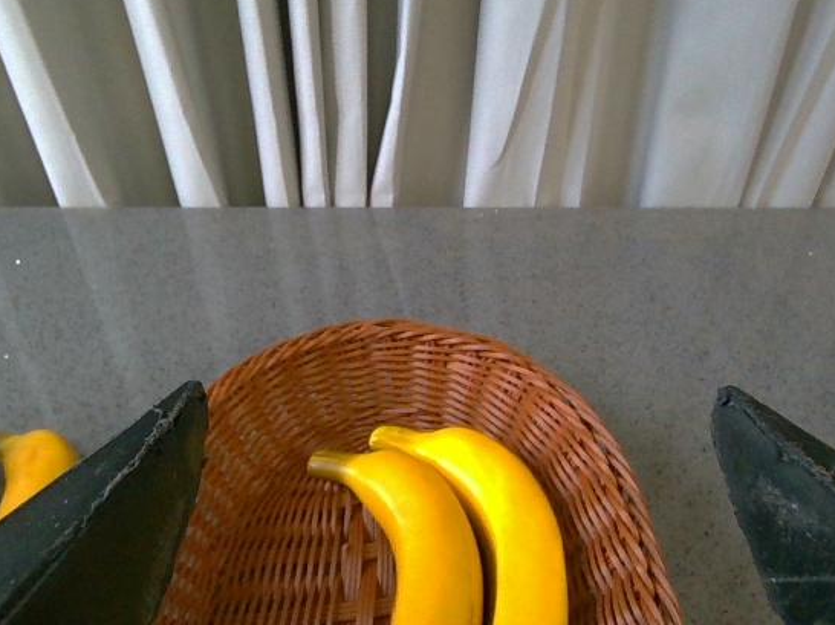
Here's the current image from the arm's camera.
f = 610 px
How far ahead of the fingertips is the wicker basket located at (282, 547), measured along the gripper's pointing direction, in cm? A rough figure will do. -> 12 centimeters.
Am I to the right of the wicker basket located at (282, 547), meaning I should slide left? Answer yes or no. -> Yes.
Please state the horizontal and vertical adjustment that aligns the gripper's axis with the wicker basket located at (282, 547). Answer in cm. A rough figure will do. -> 8 centimeters to the left; 22 centimeters down.
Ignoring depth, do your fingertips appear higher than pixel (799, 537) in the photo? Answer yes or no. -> Yes.
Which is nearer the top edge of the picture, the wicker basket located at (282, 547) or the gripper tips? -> The gripper tips.
